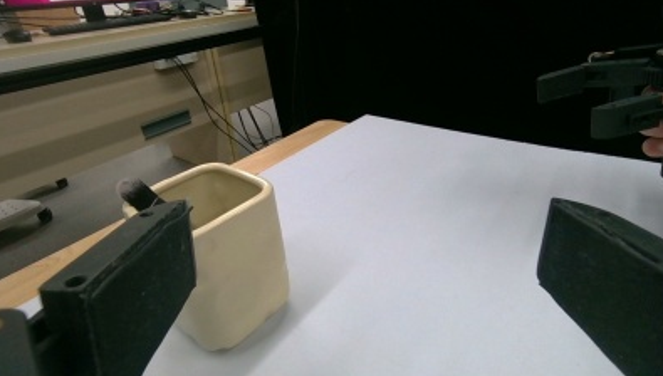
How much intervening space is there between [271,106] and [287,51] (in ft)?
2.018

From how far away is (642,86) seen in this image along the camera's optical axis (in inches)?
11.89

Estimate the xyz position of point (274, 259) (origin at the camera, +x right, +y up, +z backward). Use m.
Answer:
(-0.041, -0.051, -0.258)

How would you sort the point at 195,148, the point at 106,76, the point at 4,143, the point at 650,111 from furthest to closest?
the point at 195,148 > the point at 106,76 > the point at 4,143 > the point at 650,111

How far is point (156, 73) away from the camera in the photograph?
4.454ft

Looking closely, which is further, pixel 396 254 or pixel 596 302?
pixel 396 254

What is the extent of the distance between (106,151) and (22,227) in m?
0.629

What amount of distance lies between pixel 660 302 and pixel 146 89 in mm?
1540

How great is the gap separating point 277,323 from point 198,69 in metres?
1.432

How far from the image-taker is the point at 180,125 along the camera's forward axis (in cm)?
150.5

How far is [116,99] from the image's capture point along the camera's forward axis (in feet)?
4.200

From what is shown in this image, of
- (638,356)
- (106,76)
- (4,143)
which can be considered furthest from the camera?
(106,76)

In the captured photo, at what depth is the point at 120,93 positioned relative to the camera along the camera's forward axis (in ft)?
4.209

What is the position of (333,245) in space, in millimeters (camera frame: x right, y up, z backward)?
(1, -57, -355)

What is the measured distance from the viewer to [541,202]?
1.300 ft

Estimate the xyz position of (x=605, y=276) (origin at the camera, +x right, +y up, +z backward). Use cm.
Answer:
(5.5, -1.8, -7.3)

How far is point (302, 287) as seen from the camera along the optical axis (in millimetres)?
310

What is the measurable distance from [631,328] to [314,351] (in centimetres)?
21.8

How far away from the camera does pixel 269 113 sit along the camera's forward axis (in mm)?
2011

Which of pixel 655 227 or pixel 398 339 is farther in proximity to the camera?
pixel 655 227

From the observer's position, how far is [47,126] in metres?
1.149

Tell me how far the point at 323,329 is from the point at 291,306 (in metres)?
0.036

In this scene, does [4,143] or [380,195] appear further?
[4,143]
